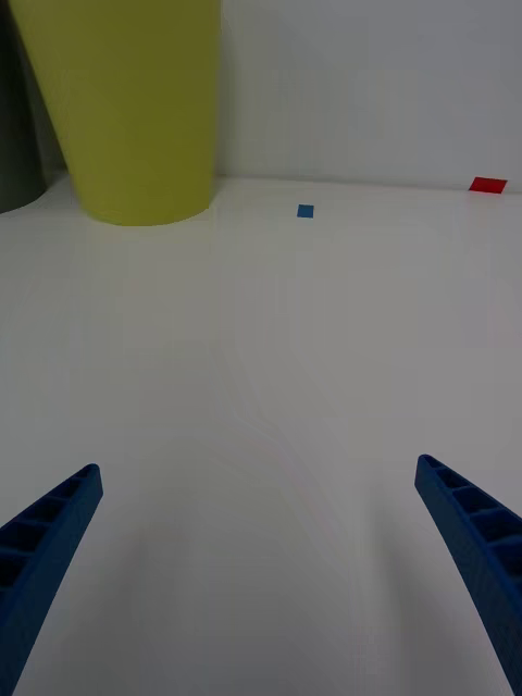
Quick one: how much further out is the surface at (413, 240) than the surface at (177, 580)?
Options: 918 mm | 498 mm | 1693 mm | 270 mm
270 mm

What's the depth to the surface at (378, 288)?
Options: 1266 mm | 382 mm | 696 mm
382 mm

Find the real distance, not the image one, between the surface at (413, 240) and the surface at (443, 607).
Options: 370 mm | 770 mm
370 mm

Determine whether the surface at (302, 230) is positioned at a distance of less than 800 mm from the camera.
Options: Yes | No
Yes

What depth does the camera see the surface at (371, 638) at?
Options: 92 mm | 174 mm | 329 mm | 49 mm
174 mm

